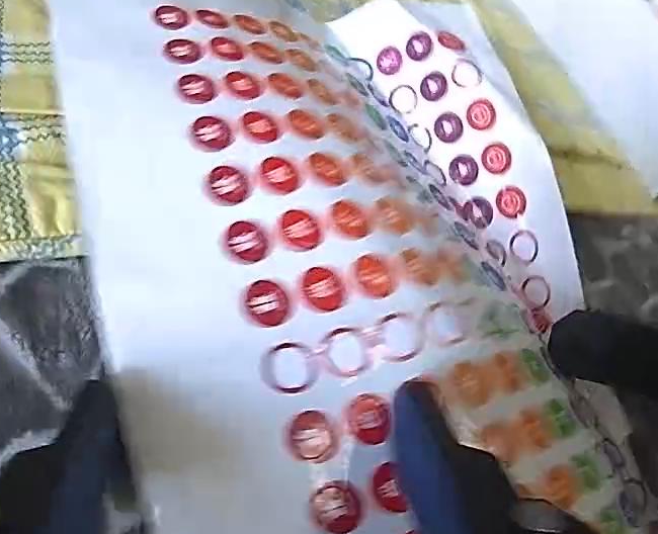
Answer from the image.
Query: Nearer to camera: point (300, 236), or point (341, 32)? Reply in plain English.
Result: Between point (300, 236) and point (341, 32), the one that comes first in depth is point (300, 236).
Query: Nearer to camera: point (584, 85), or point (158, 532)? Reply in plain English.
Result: Between point (584, 85) and point (158, 532), the one that comes first in depth is point (158, 532).
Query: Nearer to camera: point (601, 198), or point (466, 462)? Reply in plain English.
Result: Between point (601, 198) and point (466, 462), the one that comes first in depth is point (466, 462).
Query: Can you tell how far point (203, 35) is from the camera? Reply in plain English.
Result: The camera is separated from point (203, 35) by 178 mm.
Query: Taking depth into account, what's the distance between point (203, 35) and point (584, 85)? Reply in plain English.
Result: A straight line from point (203, 35) to point (584, 85) would be 249 mm long.
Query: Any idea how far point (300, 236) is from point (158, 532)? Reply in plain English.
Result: The direct distance between point (300, 236) and point (158, 532) works out to 76 mm.
